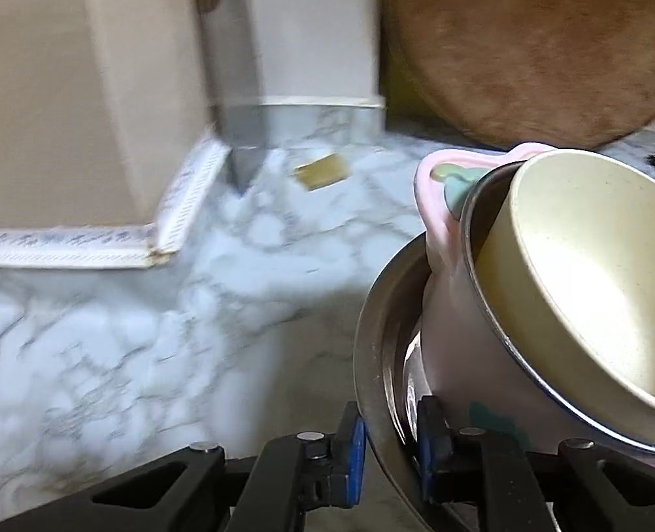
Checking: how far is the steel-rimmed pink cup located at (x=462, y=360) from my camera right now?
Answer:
About 120 mm.
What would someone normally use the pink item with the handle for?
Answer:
It is normally used for holding drinks.
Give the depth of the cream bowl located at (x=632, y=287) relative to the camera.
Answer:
Roughly 159 mm.
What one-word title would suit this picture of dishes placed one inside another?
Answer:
Nested
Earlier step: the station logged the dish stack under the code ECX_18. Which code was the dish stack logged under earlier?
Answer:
ECX_18
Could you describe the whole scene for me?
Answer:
A black two-fingered gripper with blue pads is at the edge of a stack of dishes on a marble-patterned surface. A cream cup or bowl sits inside a pink cup with a metal rim, which rests in a shiny metal dish. A cardboard box edged with white tape and a round brown object are in the background.
